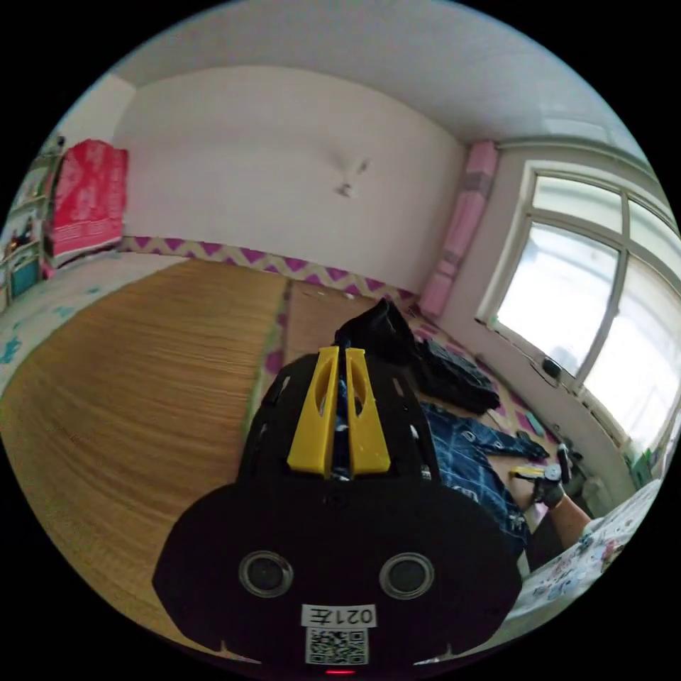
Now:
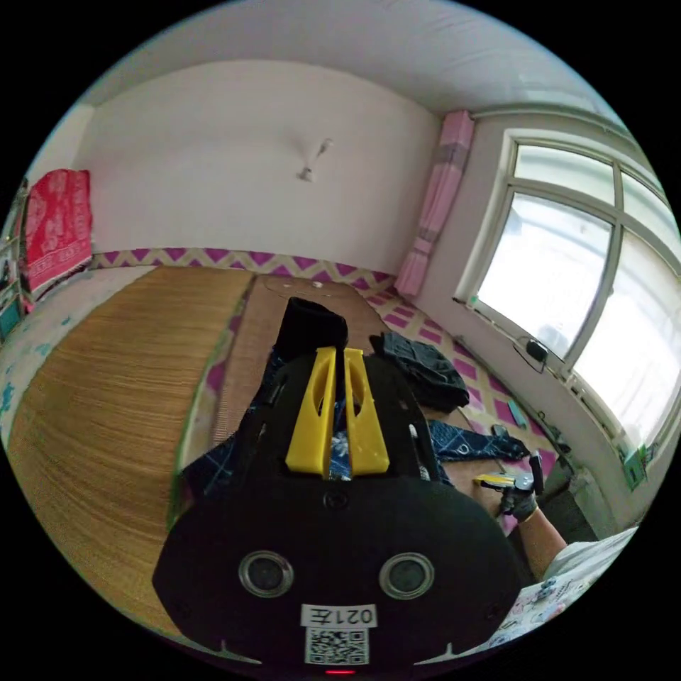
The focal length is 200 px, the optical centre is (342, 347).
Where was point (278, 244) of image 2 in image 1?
[313, 253]
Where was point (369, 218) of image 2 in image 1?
[399, 238]
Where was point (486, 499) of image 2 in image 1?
[520, 489]
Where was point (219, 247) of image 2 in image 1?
[255, 248]
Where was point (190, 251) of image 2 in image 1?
[225, 248]
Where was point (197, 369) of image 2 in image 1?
[251, 353]
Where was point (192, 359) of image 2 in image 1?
[244, 344]
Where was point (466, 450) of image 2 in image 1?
[500, 446]
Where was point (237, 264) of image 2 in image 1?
[272, 267]
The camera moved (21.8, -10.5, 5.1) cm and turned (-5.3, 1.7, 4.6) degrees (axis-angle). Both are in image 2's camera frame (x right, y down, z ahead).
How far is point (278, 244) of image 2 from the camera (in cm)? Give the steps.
Match in image 1: (313, 253)
Lens distortion: too large to triangulate
Depth ≈ 198.3 cm
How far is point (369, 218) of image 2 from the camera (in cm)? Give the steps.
Match in image 1: (399, 238)
Lens distortion: too large to triangulate
Depth ≈ 209.0 cm
